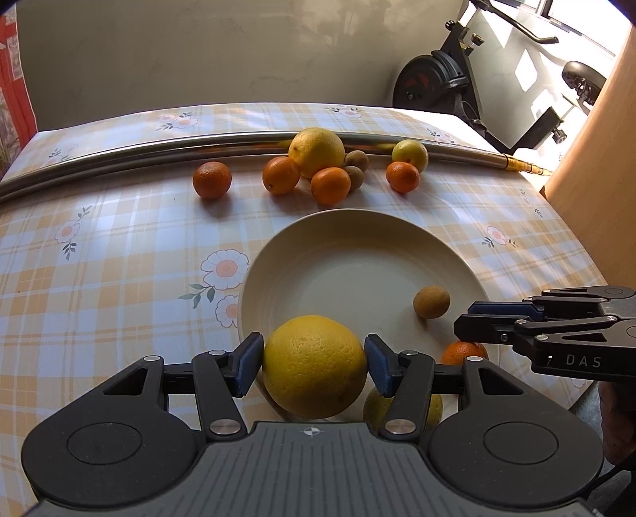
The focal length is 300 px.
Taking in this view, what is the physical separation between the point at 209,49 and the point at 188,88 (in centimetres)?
21.8

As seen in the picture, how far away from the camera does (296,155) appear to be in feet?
0.931

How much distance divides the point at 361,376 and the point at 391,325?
99mm

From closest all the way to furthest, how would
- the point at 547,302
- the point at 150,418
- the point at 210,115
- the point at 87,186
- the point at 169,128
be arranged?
1. the point at 150,418
2. the point at 547,302
3. the point at 87,186
4. the point at 169,128
5. the point at 210,115

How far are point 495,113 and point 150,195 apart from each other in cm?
140.4

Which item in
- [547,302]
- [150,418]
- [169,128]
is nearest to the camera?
[150,418]

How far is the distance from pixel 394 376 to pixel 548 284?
1.079 ft

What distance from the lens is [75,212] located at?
235 millimetres

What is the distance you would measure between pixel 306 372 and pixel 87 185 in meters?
0.324

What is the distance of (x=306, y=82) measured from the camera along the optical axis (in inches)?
50.14

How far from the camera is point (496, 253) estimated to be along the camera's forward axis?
301mm

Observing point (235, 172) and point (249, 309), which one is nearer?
point (249, 309)

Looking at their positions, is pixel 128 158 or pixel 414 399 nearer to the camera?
pixel 414 399

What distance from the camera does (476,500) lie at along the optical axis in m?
0.035

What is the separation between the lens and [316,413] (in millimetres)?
124

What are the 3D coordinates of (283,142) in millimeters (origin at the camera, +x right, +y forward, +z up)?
(-34, 318, 143)

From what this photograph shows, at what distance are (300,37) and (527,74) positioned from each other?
40.84 inches

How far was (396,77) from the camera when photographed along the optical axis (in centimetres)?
133.9

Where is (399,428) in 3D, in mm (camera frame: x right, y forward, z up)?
(20, 59, -36)

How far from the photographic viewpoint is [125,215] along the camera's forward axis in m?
0.244

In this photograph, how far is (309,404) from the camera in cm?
12.2

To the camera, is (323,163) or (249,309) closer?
(249,309)

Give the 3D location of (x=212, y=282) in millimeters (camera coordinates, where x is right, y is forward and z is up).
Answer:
(-77, 220, -11)
